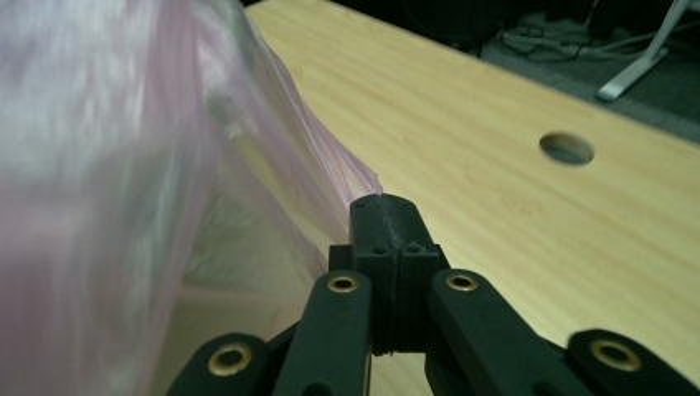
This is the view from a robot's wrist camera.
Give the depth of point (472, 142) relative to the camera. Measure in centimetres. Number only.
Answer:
36
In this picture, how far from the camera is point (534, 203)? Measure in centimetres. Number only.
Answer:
31
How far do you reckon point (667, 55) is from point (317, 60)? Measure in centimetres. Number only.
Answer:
193
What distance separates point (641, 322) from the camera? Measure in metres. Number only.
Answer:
0.24
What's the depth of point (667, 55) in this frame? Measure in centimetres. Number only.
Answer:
162
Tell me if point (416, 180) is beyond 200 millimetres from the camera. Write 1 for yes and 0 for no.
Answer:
1
